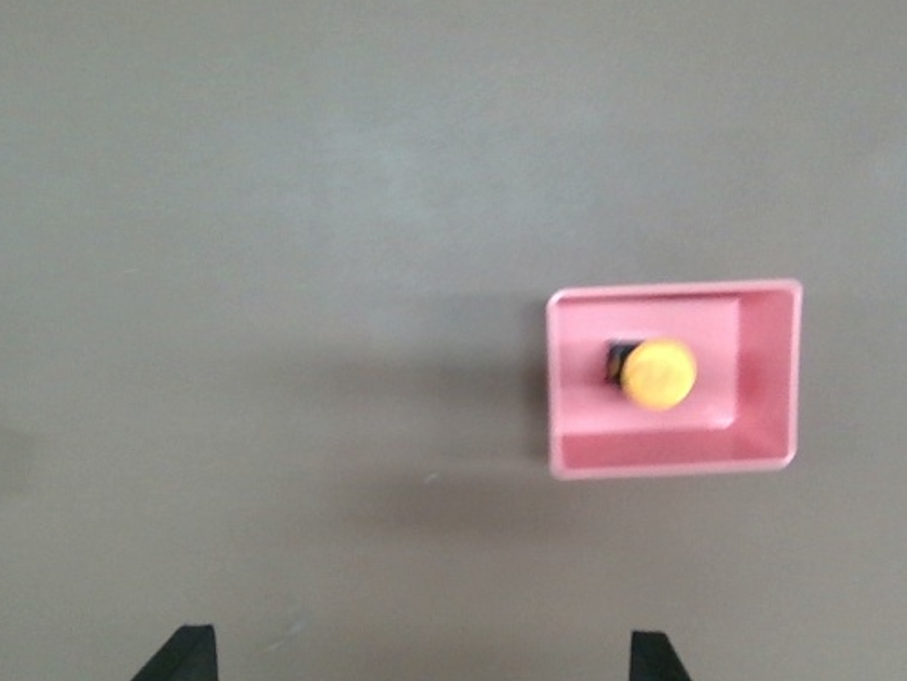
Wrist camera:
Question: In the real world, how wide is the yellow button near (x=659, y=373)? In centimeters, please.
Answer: Roughly 4.1 centimeters.

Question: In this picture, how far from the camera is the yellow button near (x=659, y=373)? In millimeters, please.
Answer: 387 millimeters, roughly.

